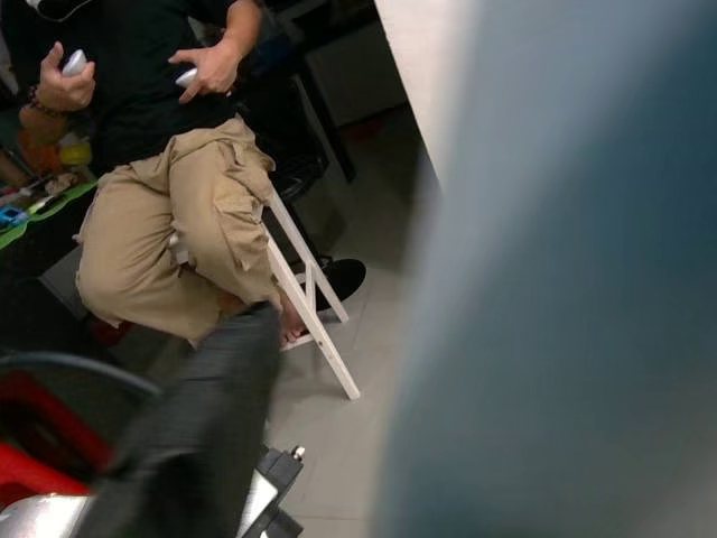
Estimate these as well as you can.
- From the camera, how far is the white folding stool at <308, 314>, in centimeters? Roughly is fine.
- 123 centimeters
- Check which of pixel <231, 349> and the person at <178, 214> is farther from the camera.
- the person at <178, 214>
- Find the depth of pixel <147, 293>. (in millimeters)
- 1025 millimeters
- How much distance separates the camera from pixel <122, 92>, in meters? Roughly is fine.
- 1.05 meters
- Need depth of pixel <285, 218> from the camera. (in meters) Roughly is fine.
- 1.41 meters
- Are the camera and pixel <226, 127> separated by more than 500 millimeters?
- yes
